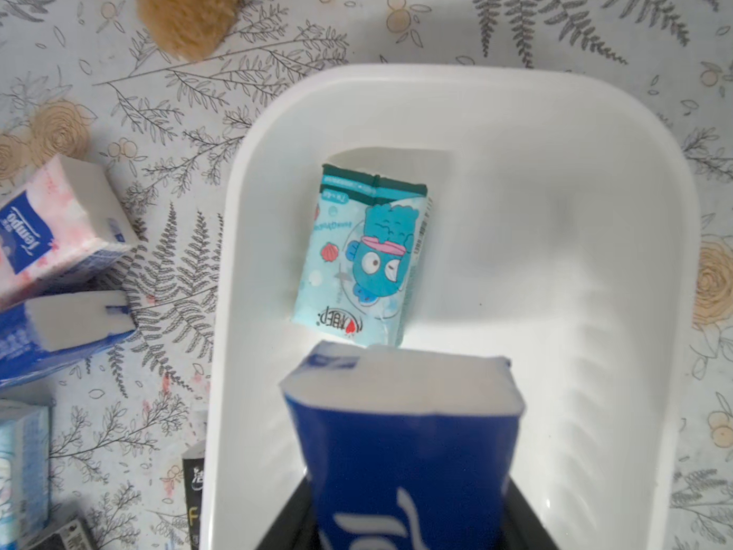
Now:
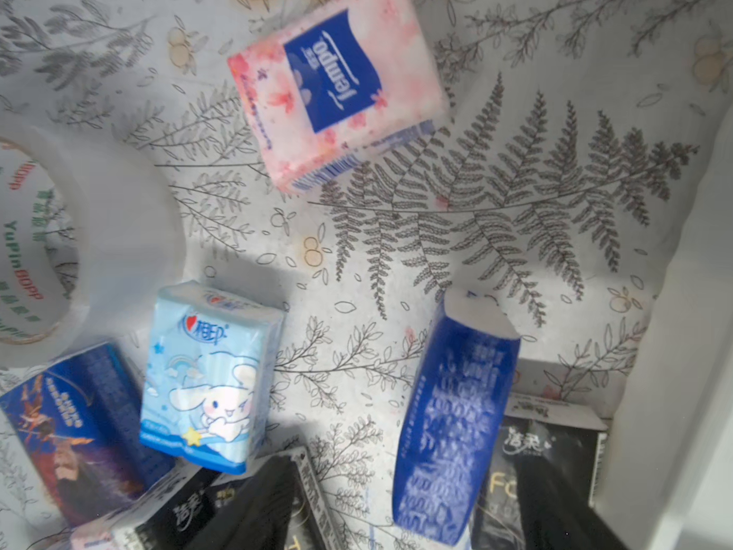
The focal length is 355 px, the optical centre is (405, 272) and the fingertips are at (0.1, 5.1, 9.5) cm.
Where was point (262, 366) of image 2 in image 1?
[21, 456]
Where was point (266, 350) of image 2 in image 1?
[23, 442]
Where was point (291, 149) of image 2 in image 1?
[2, 288]
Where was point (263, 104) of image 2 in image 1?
out of view
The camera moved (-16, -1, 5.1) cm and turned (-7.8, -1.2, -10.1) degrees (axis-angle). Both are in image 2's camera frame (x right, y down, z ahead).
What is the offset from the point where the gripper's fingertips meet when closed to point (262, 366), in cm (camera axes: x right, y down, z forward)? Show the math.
In image 1: (21, 456)
Lens distortion: small
Corrected for the turn = (21, 456) rotated by (7.8, 1.2, 10.1) degrees = (33, 332)
Shift in x = 33 - 262 = -229 px
Pixels from centre = 33 - 405 = -372 px
Depth = (focal length * move right - pixels from centre * move ahead) / shift = (355 * (-16) - (-372) * 5.1) / (-229) = (-5680 - (-1897.2)) / (-229) = -3782.8 / (-229) = 16.5 cm
Right of the camera ≈ -6.7 cm
Down from the camera ≈ 4.1 cm
From the fingertips = (right, down, depth) - fingertips = (-6.7, 4.1, 16.5) - (0.1, 5.1, 9.5) = (-6.8, -1.0, 7.0) cm
Between the fingers? no
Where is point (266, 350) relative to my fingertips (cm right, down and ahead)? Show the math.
In image 1: (23, 442)
Lens distortion: small
Corrected for the turn = (23, 442) rotated by (7.8, 1.2, 10.1) degrees = (35, 320)
Shift in x = 35 - 266 = -231 px
Pixels from centre = 35 - 405 = -370 px
Depth = (focal length * move right - pixels from centre * move ahead) / shift = (355 * (-16) - (-370) * 5.1) / (-231) = (-5680 - (-1887)) / (-231) = -3793 / (-231) = 16.4 cm
Right of the camera ≈ -6.4 cm
Down from the camera ≈ 3.4 cm
From the fingertips = (right, down, depth) - fingertips = (-6.4, 3.4, 16.4) - (0.1, 5.1, 9.5) = (-6.5, -1.7, 6.9) cm
Between the fingers? no
